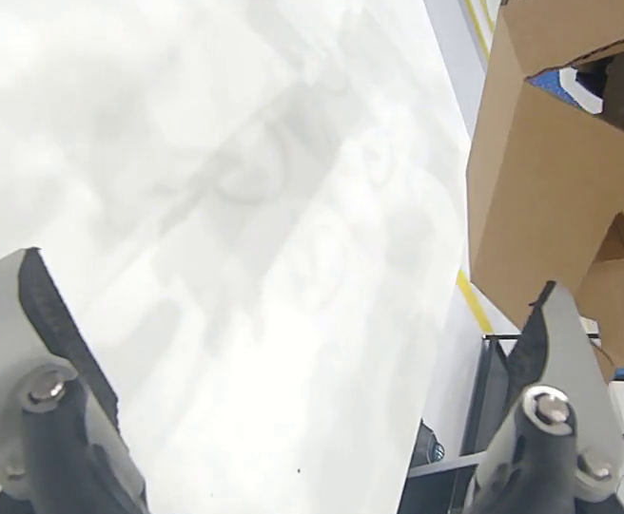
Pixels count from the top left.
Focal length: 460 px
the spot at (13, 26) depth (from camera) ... 197 mm
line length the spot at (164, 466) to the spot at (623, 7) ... 265 mm
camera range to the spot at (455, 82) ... 2429 mm
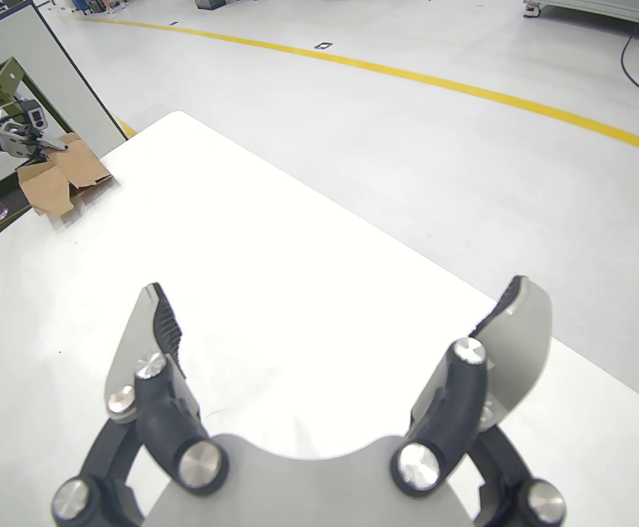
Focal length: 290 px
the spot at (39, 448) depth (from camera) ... 327 mm
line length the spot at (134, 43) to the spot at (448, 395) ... 4220 mm
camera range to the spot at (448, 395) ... 69 mm
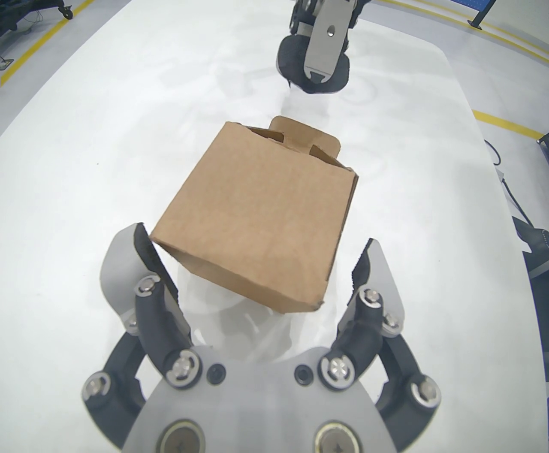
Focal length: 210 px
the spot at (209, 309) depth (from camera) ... 155 mm
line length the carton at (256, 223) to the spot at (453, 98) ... 429 mm
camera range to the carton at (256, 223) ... 96 mm
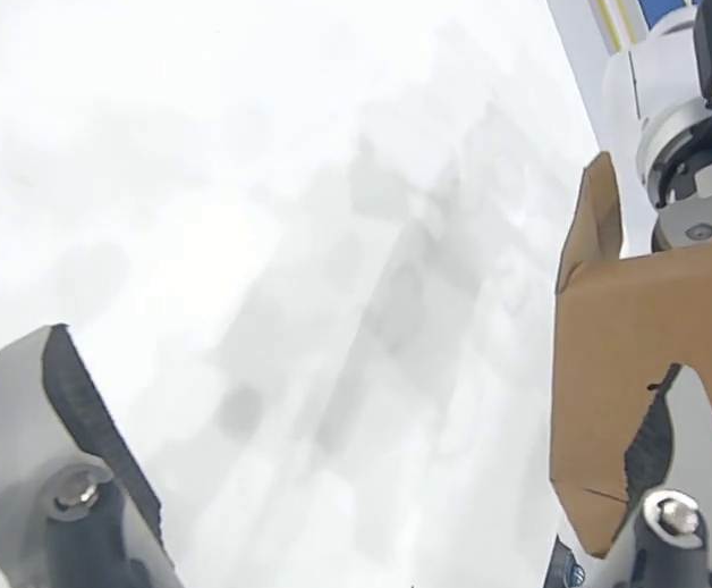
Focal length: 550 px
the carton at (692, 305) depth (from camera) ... 177 mm
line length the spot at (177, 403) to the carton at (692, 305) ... 200 mm
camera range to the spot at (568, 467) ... 159 mm
